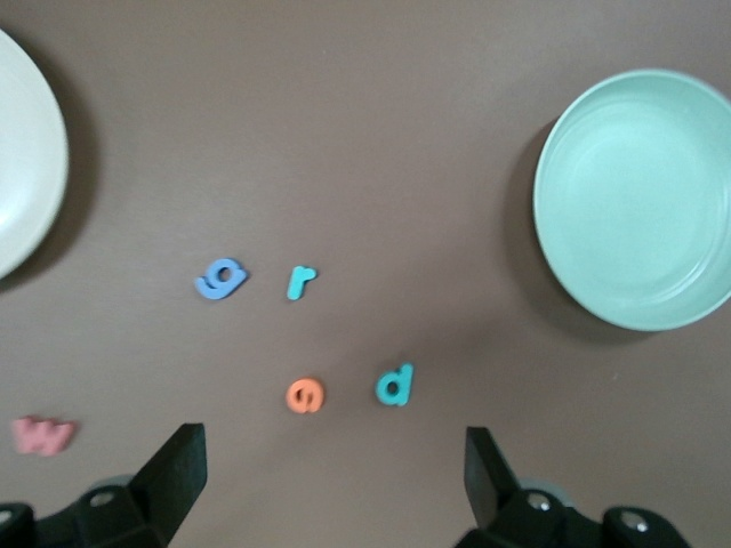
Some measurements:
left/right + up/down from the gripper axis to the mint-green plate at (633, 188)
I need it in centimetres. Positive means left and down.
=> (-22.8, -10.7)
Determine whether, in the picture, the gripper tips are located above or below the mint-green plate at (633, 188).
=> below
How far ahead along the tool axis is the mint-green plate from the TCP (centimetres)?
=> 20.5
